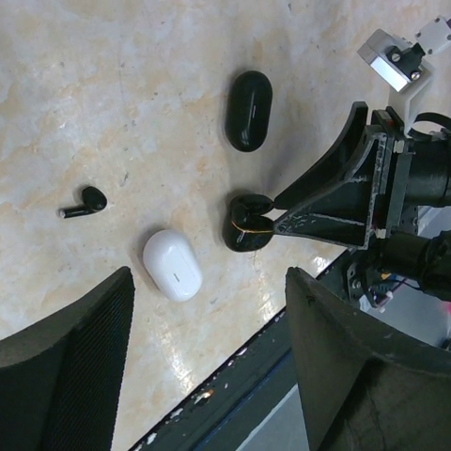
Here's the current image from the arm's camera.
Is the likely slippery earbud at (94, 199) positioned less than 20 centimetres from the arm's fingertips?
yep
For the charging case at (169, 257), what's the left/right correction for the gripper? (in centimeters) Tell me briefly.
Roughly 3.2 centimetres to the left.
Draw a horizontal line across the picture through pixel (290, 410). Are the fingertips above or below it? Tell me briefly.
The fingertips appear above pixel (290, 410) in the picture.
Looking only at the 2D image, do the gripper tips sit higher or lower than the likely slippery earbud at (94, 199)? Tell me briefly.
The gripper tips are lower in the 2D image.
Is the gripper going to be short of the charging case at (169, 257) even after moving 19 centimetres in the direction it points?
nope
